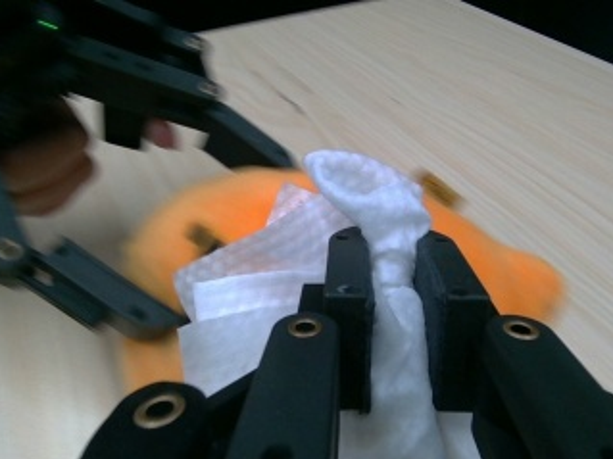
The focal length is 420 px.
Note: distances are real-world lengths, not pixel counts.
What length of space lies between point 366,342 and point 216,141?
121mm

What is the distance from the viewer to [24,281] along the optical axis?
4.81 inches

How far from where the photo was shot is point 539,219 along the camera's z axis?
256mm

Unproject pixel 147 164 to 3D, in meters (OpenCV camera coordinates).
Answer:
(-0.112, -0.046, 0.306)

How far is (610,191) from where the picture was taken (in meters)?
0.274

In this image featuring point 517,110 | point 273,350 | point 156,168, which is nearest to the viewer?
point 273,350

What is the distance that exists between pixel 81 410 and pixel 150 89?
0.445 ft

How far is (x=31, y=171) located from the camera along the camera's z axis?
17.0cm

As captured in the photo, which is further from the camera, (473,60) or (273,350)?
(473,60)

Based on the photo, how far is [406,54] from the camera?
430 mm

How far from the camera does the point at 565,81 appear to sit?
389mm

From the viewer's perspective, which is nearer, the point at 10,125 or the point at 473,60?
the point at 10,125

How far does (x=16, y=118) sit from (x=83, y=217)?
5.01 inches

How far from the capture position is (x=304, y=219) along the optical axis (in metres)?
0.118

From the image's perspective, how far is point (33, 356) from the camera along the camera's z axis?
0.203m

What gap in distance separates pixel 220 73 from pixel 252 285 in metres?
0.339

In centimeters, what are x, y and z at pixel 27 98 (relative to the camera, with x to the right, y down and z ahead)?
(-9.5, -4.5, 15.2)

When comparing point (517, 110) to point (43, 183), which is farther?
point (517, 110)

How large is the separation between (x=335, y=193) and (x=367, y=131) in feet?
0.761

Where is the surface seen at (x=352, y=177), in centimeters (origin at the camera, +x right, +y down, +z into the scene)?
(1.4, -1.5, 12.1)

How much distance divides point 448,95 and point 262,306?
0.331 meters

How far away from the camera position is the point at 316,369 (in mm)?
60

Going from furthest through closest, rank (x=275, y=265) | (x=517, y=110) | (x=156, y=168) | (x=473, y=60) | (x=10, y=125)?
(x=473, y=60), (x=517, y=110), (x=156, y=168), (x=10, y=125), (x=275, y=265)
